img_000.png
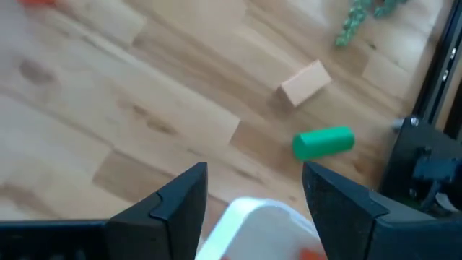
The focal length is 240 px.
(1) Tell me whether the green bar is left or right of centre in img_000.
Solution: right
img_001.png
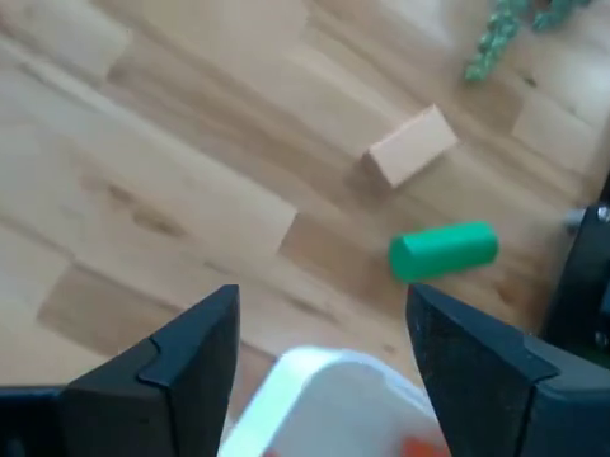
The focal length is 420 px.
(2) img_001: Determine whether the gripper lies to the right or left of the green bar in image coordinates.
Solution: left
